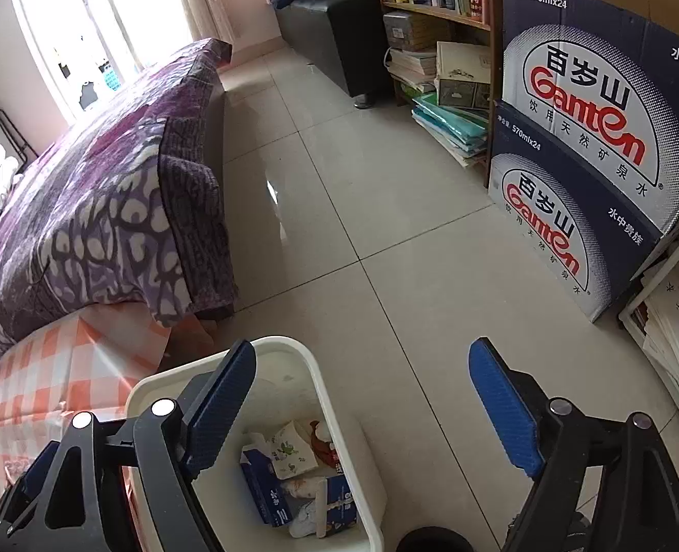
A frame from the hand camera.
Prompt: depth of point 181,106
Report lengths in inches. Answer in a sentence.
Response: The estimated depth of point 181,106 from the camera is 21 inches.

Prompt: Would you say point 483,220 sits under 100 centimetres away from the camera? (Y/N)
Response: Y

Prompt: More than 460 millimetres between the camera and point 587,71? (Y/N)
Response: N

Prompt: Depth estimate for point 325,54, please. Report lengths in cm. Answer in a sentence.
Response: Along the camera's viewing axis, point 325,54 is 90 centimetres out.

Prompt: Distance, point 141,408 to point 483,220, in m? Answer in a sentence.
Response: Taking depth into account, point 141,408 and point 483,220 are 0.66 metres apart.

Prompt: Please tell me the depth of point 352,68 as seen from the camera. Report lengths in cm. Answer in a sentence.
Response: Along the camera's viewing axis, point 352,68 is 80 centimetres out.

